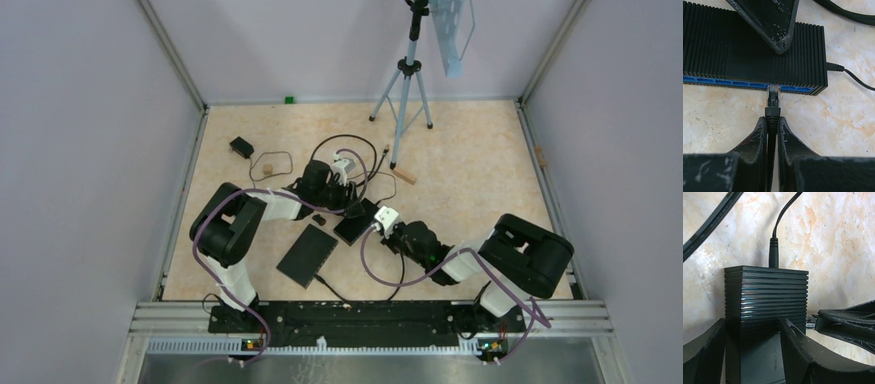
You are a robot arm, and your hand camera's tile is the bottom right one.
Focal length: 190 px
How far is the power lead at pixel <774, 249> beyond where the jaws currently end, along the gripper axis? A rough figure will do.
2 in

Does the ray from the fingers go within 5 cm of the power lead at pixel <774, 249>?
Yes

